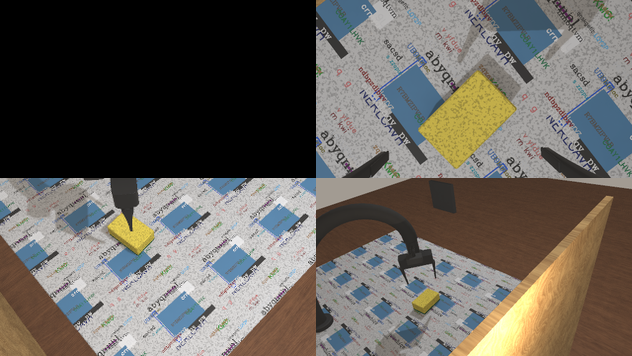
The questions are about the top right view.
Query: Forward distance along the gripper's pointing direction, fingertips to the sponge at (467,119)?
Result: 3.3 in
